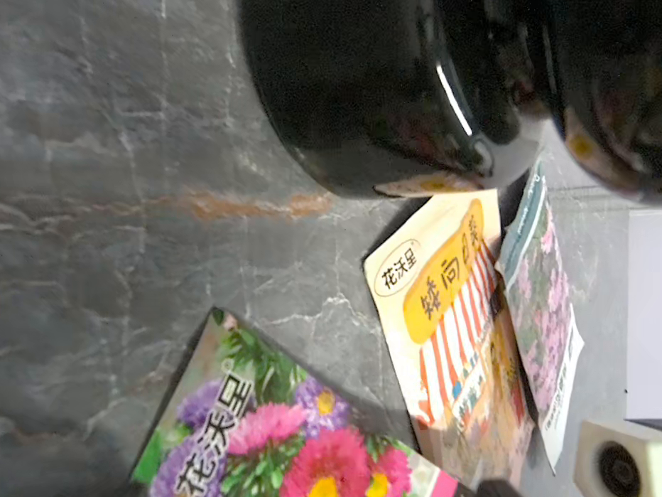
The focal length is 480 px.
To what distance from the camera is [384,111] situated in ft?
0.36

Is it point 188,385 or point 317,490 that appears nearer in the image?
point 188,385

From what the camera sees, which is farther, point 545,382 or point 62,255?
point 545,382

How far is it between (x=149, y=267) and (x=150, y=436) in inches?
1.32

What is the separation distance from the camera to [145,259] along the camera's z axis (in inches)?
3.91

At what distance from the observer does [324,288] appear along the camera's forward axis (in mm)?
147

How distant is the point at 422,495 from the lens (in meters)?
0.15

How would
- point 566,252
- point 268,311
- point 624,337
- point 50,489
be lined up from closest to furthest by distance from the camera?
point 50,489 < point 268,311 < point 566,252 < point 624,337

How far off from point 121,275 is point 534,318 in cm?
26.9

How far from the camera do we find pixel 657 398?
2.096 ft

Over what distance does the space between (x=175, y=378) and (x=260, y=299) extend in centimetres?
3.0

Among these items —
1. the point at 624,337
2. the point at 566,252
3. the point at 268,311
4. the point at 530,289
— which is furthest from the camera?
the point at 624,337

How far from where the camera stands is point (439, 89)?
0.332 ft

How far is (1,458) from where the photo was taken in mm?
78

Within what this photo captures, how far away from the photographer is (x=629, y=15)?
0.08 metres

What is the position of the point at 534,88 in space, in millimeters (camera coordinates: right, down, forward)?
(41, -31, 99)

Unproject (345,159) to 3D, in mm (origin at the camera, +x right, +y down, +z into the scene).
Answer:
(4, -22, 128)

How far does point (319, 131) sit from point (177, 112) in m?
0.04

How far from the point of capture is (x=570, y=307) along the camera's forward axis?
37.7cm

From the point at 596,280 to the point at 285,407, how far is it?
1.481ft

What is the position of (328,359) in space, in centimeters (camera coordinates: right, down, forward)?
(-0.1, 3.2, 14.8)
